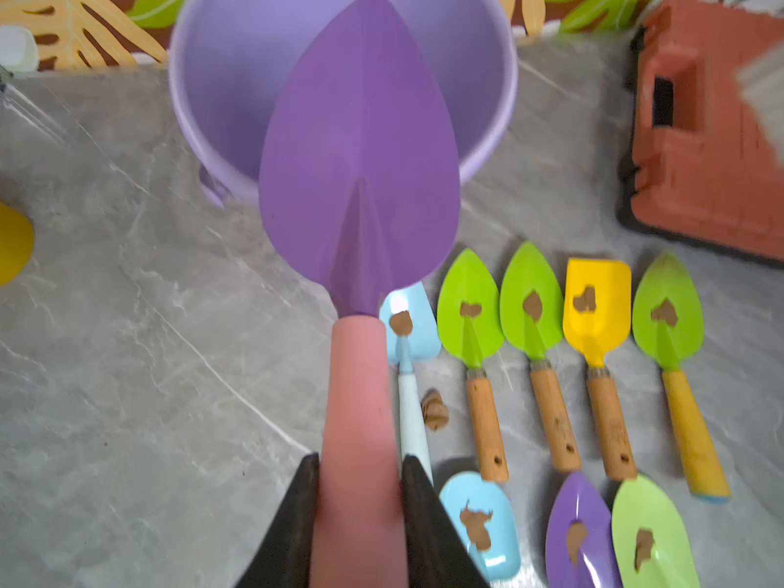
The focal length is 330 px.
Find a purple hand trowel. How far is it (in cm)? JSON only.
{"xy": [580, 552], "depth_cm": 28.7}
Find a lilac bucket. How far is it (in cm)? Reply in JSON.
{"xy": [240, 41], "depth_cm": 23.1}
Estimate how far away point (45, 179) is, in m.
0.373
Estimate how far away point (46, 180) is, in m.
0.373
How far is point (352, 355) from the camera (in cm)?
9.1
